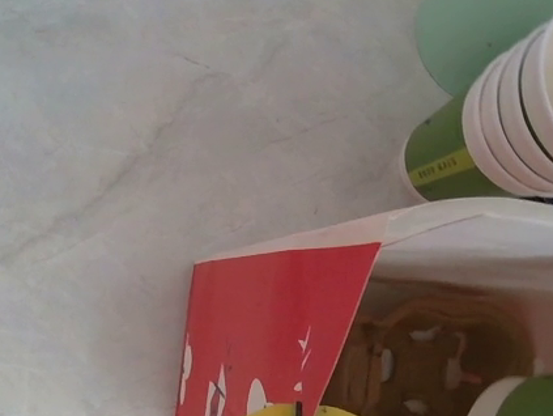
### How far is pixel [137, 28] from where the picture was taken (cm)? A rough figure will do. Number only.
34

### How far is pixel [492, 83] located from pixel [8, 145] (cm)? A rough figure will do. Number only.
27

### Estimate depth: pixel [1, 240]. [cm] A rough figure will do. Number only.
30

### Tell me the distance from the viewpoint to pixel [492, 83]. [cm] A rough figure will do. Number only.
26

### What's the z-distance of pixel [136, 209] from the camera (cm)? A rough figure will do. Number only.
32

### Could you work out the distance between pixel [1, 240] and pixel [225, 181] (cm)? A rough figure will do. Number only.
14

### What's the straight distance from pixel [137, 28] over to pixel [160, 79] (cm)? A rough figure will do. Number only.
4

